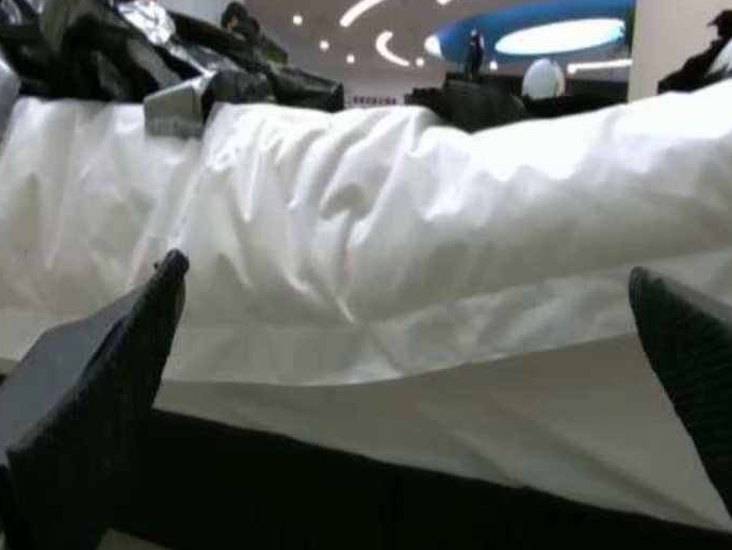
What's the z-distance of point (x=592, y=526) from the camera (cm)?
41.9
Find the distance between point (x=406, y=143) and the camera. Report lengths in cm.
43.0
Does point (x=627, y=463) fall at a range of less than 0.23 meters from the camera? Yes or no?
no
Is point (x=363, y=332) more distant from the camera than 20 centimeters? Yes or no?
yes
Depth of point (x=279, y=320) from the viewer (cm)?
43.1
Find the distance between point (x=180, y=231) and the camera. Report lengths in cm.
45.1
